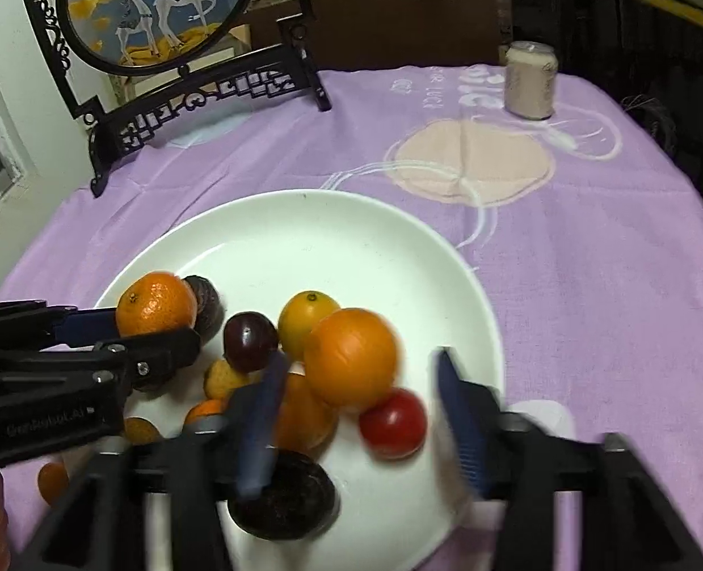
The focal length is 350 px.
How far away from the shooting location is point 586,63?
1789mm

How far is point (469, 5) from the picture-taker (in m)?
0.745

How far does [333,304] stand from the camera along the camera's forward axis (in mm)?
170

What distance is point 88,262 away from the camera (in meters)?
0.292

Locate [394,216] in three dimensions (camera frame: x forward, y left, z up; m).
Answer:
(0.209, -0.026, 0.042)

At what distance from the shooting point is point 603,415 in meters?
0.135

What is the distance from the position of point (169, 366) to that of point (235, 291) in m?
0.099

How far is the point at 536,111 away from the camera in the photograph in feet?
1.091

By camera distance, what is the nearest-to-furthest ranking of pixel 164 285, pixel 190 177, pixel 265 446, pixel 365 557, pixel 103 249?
pixel 265 446, pixel 365 557, pixel 164 285, pixel 103 249, pixel 190 177

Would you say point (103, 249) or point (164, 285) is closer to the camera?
point (164, 285)

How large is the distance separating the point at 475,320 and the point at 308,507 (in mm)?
112

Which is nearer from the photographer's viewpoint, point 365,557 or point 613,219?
point 365,557

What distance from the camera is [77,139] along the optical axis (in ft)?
3.269

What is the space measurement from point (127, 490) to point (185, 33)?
1.731 ft

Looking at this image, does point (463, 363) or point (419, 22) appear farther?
point (419, 22)

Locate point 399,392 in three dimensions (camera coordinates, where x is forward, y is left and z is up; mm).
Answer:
(140, -20, -45)

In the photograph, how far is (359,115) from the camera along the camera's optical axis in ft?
1.301

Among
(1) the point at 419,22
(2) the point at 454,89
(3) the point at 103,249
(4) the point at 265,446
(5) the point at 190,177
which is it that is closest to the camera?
(4) the point at 265,446

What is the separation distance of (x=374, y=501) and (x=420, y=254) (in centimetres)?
13.3

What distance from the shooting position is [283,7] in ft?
2.802

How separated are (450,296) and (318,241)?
101 millimetres

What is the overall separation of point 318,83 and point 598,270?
421 millimetres

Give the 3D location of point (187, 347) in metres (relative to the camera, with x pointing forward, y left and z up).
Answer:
(0.145, 0.074, -0.029)
